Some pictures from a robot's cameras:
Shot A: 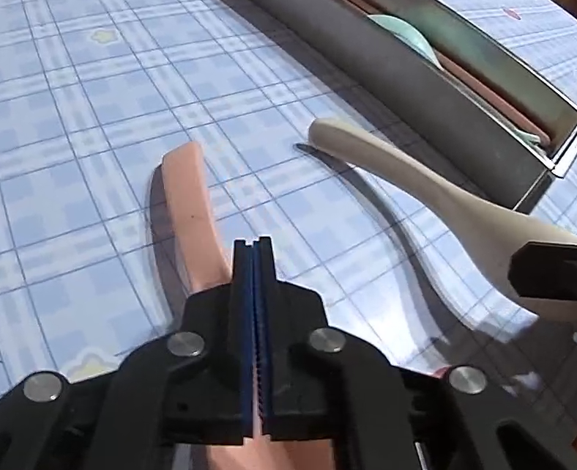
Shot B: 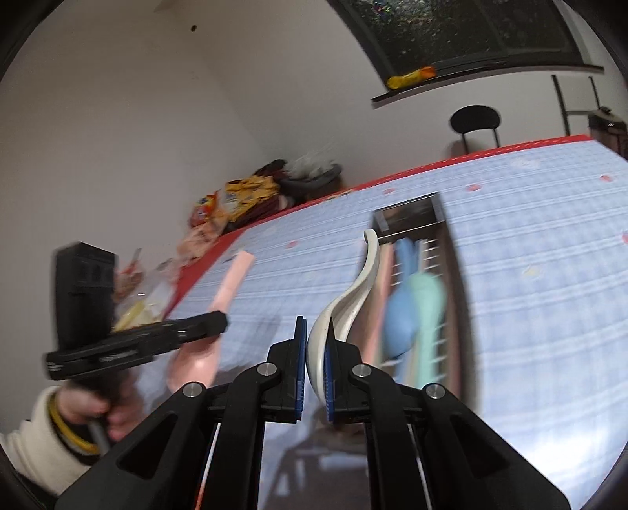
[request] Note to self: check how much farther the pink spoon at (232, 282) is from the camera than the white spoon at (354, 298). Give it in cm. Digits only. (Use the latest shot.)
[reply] 4.9
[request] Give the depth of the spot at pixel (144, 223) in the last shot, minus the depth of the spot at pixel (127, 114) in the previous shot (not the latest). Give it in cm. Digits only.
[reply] 59.4
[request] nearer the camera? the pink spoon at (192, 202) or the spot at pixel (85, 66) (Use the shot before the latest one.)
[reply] pink spoon at (192, 202)
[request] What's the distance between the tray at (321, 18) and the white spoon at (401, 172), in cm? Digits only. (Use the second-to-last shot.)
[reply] 12.3
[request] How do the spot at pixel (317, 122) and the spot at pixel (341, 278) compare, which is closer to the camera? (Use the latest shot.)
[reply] spot at pixel (341, 278)
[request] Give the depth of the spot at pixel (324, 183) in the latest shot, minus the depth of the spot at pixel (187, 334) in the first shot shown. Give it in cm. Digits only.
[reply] 102.2
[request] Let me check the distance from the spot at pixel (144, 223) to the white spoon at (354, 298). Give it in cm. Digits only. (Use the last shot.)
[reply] 96.3
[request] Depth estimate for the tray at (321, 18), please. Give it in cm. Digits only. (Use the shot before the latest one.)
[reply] 24.8
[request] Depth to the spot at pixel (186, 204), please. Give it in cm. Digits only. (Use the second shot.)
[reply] 95.6
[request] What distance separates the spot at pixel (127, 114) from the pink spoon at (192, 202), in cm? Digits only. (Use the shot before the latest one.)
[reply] 6.9
